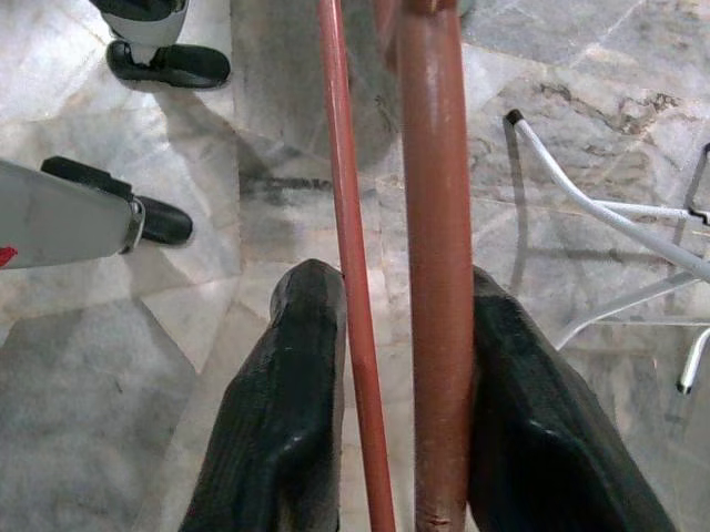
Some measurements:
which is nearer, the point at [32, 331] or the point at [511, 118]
The point at [32, 331]

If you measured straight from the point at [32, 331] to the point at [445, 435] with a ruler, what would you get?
Around 855mm

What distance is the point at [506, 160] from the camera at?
Around 915mm

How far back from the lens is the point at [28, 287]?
Around 727mm

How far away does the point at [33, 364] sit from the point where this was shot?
Around 738mm

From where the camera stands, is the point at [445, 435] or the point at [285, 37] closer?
The point at [445, 435]

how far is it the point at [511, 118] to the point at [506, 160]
Around 83mm

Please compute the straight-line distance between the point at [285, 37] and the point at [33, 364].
Around 693mm

